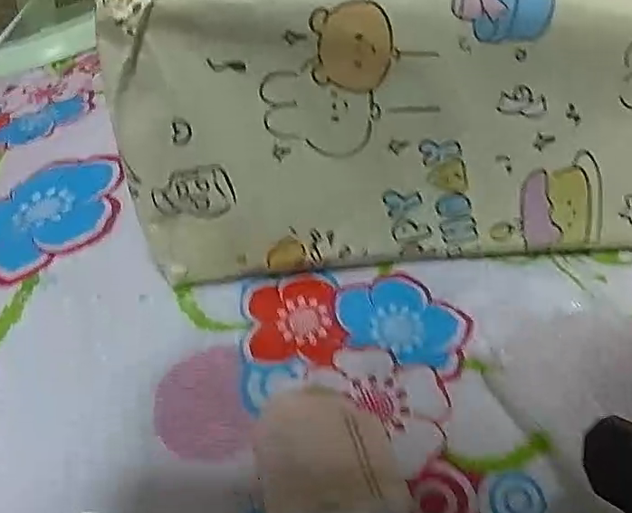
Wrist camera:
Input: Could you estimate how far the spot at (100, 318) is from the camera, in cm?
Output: The depth is 17 cm.
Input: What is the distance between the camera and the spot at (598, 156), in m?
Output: That's 0.16 m.
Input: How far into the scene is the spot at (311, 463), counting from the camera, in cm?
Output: Around 12 cm.
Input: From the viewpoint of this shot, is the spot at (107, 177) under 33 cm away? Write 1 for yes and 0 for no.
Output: 1
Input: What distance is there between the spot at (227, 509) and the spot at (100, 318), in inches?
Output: Roughly 3 in.
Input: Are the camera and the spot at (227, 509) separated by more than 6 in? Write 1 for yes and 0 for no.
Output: 0
